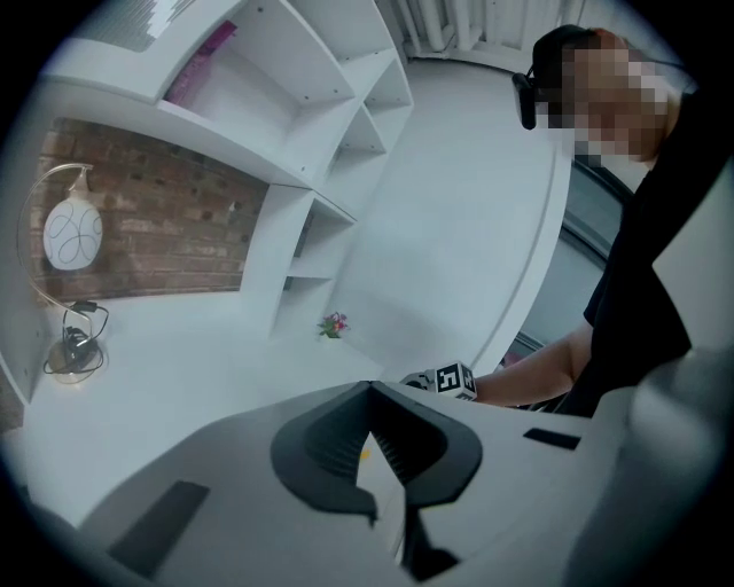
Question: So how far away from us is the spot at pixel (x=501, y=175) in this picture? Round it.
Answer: about 62 centimeters

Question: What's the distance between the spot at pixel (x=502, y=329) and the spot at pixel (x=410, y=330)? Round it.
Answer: about 44 centimeters

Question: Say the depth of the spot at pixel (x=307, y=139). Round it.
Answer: about 42 centimeters

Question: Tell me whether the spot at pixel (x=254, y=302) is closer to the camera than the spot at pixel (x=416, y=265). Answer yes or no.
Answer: yes

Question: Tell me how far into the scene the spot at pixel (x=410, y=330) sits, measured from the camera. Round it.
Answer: about 84 centimeters

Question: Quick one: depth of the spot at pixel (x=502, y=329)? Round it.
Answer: about 67 centimeters

